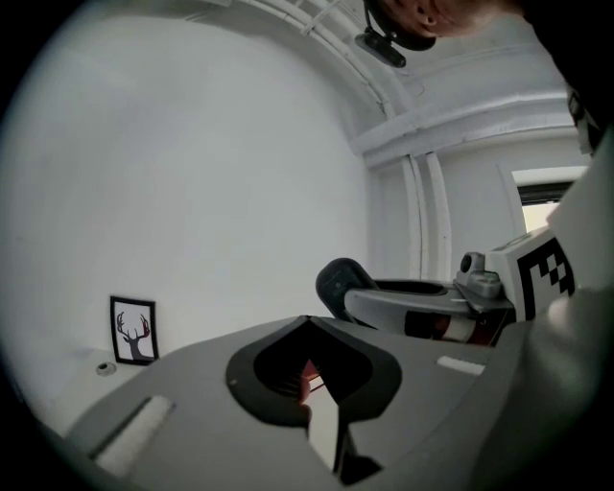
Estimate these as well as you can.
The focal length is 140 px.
**Point to a white wall, then give the depth in inches.**
192,192, 15.4 in

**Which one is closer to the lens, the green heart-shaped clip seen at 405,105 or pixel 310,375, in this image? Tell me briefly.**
There isn't a green heart-shaped clip in this view.

